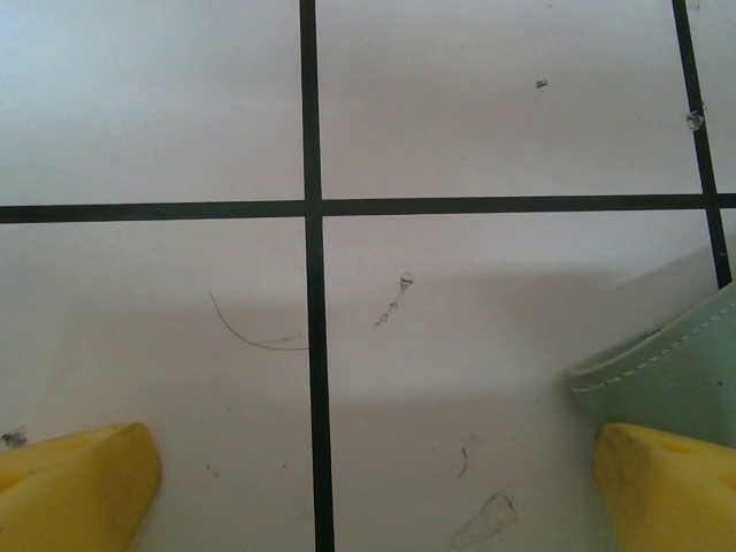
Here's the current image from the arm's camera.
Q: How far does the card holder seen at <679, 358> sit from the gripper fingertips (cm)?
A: I estimate 6.5 cm.
